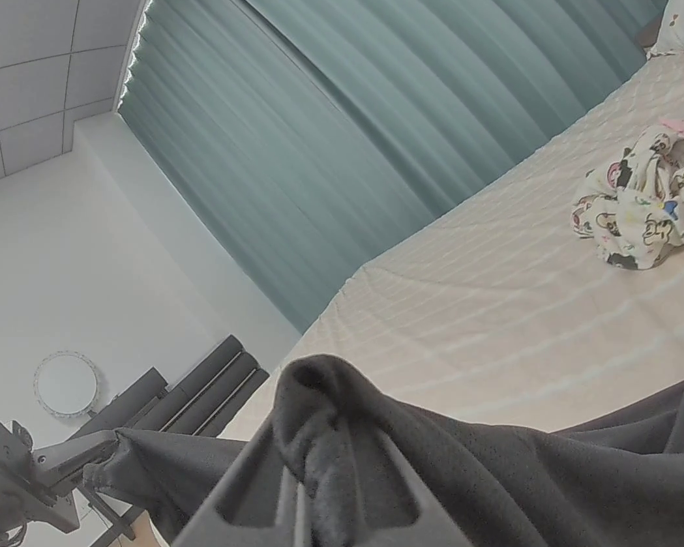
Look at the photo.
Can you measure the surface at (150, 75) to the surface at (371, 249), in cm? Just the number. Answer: 225.8
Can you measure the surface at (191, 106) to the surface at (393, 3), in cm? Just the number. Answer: 166.0
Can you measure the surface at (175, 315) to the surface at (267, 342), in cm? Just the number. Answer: 81.5
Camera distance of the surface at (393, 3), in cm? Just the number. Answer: 129.2
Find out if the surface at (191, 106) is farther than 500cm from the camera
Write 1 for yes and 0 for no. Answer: 0
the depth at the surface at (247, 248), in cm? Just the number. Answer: 273.2
